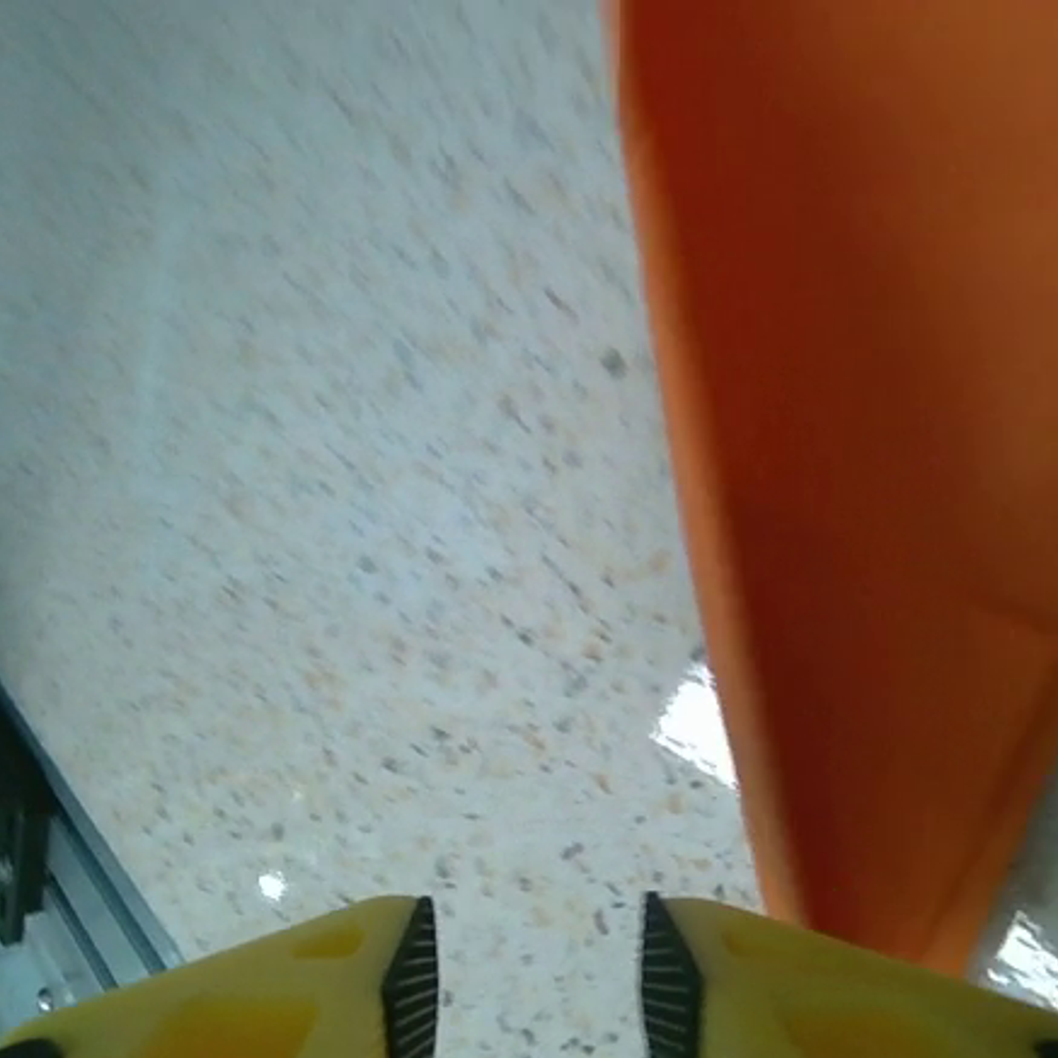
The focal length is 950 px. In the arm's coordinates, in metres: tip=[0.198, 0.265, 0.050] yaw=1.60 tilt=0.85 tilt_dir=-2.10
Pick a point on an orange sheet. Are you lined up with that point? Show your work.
Orange sheet: pixel (955, 236)
Going straight down, the gripper lands at: (770, 842)
Gap right in the picture ~ 0.022 m
Gap up in the picture ~ 0.073 m
Picture right, in the arm's axes = (cos(yaw), sin(yaw)) = (cos(1.60), sin(1.60)) = (-0.029, 1.000)
Picture up, in the arm's axes = (-sin(yaw), cos(yaw)) = (-1.000, -0.029)
Move = gap right * picture right + gap up * picture up = 0.022 * (-0.029, 1.000) + 0.073 * (-1.000, -0.029) = (-0.074, 0.020) m
Goal = tip + move = (0.198, 0.265) + (-0.074, 0.020) = (0.124, 0.285) m
Length of the move = sqrt((-0.074)**2 + 0.020**2) = 0.077 m
Lined up (within 0.02 m)? 0.077 >= 0.02, so no
